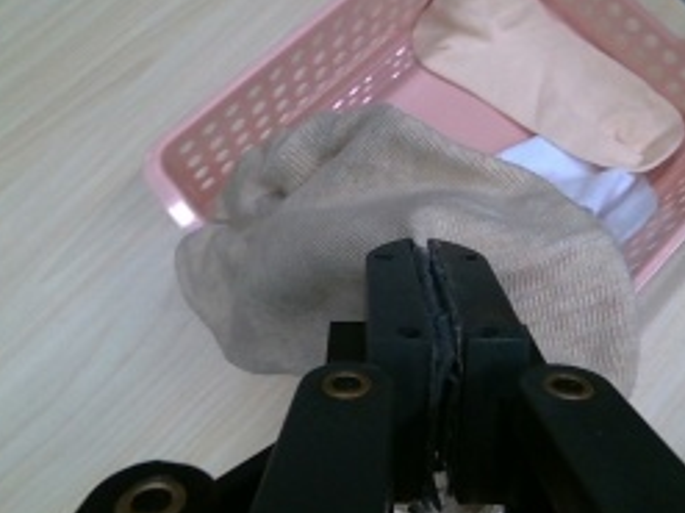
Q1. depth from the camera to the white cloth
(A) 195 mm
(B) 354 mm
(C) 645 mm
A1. B

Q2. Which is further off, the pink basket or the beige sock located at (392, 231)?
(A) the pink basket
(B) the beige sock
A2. A

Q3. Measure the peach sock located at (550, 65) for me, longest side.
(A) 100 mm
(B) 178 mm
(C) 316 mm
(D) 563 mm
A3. B

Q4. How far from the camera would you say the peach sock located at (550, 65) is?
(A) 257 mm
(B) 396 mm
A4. B

